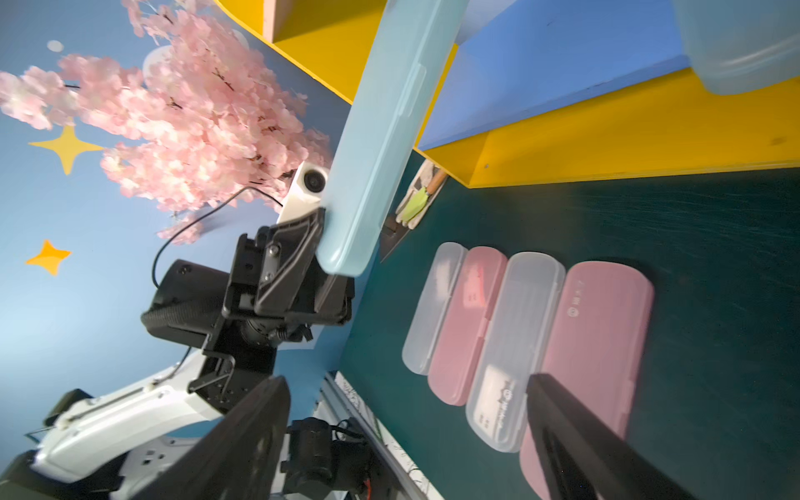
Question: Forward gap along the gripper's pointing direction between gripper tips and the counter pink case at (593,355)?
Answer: Around 131 mm

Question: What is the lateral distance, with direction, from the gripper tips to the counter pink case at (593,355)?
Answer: Right 178 mm

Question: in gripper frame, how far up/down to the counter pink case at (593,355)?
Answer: Down 128 mm

